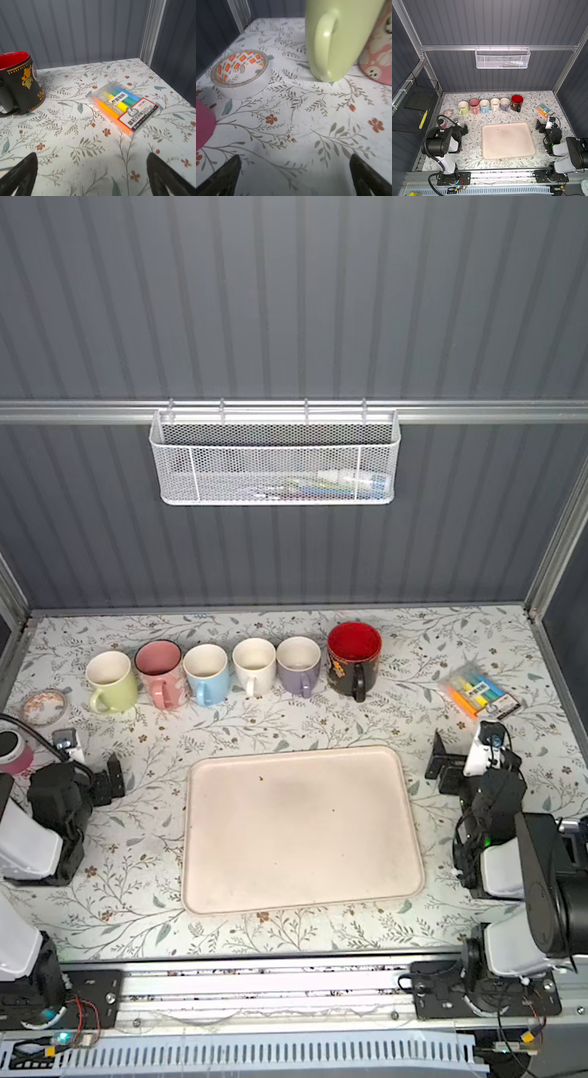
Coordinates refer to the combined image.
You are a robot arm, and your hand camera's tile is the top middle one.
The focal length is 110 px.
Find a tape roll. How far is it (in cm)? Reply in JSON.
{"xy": [241, 72], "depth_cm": 20.3}
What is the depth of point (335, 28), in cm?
10.4
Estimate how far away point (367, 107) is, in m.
0.144
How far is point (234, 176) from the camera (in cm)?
8.6
